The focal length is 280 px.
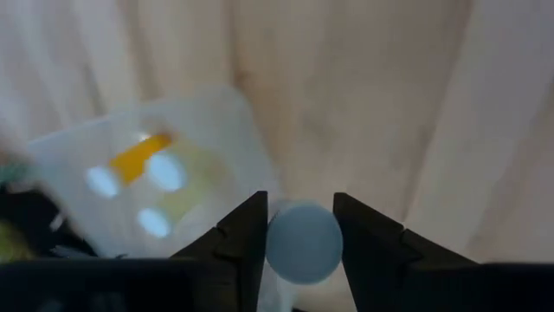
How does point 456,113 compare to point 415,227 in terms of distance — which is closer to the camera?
point 456,113

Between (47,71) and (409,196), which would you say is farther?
(47,71)

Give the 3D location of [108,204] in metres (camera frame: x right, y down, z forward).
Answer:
(-0.201, 0.053, 0.328)

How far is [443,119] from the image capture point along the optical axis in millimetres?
169

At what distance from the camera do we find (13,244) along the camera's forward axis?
323mm

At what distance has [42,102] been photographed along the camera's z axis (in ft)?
0.896

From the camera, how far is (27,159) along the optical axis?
1.093ft

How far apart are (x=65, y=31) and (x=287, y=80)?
7.35 inches

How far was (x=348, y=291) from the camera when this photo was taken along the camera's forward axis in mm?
276

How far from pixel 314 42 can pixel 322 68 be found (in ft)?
0.053

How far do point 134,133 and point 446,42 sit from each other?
0.818 feet

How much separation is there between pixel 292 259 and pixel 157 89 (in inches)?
7.38

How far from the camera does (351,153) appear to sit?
0.200 m

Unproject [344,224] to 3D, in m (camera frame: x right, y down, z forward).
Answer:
(0.021, 0.021, 0.090)

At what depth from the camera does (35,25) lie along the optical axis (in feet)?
0.747

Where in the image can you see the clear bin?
(164, 172)

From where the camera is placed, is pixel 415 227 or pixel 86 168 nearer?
pixel 415 227

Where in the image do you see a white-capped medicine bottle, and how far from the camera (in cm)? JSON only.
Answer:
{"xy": [304, 243], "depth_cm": 9.1}

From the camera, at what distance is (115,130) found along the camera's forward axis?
0.261 metres
